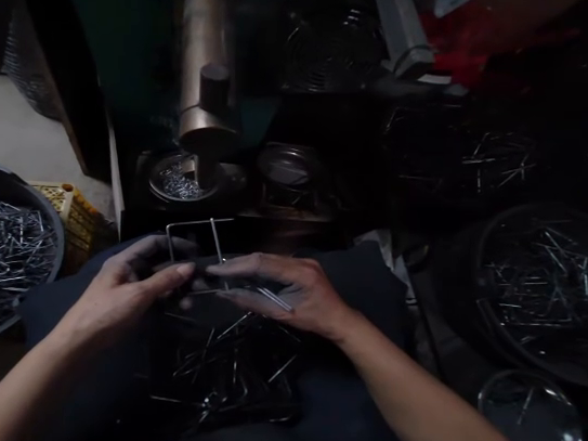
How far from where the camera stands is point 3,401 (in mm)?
221

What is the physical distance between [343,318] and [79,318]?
0.732ft

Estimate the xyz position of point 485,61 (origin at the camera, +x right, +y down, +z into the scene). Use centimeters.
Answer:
(38.6, -43.8, 76.9)

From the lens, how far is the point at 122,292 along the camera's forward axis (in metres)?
0.25

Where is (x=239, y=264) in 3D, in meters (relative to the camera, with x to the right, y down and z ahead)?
(-0.051, 0.052, 0.301)

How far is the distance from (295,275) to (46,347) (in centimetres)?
20.8

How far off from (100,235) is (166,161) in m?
0.40

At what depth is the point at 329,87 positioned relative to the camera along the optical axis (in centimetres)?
53.9

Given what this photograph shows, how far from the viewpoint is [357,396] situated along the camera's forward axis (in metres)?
0.39

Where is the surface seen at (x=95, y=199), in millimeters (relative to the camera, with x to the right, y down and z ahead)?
(-592, -84, 925)

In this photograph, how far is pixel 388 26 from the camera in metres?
0.34

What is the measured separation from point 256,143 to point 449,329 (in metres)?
0.63

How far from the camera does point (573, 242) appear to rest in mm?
714

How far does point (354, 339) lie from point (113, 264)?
0.23 metres

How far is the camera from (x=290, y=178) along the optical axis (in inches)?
34.51

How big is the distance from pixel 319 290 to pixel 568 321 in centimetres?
53.8

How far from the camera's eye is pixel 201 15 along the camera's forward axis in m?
0.23

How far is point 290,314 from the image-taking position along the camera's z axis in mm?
306
